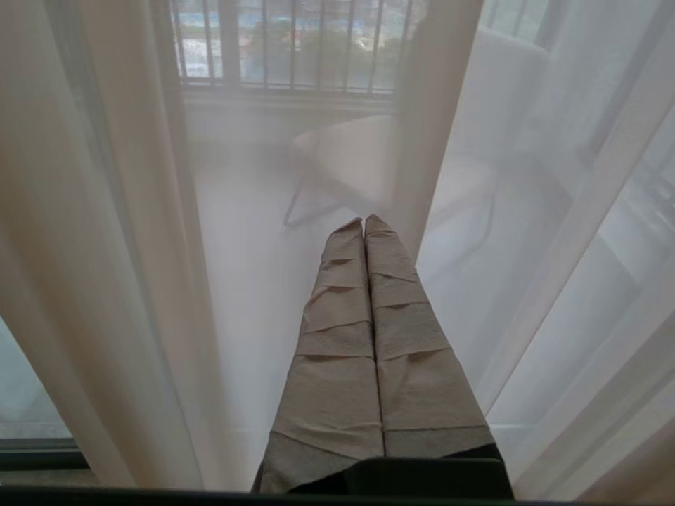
Okay, the spot at (13, 272) versus the spot at (8, 163): which one's closer to the camera? Tell me briefly.
Answer: Pretty sure it's the spot at (8, 163).
Find the distance between the spot at (67, 465) and the camera. Tell me briefly.
Answer: 1117 mm or so.
How far away from the viewer does the spot at (15, 147) sit? Tell me briefly.
Answer: Its depth is about 351 mm.
Depth reading at the spot at (14, 472)? Tell me briefly.
Answer: The depth is 1086 mm.
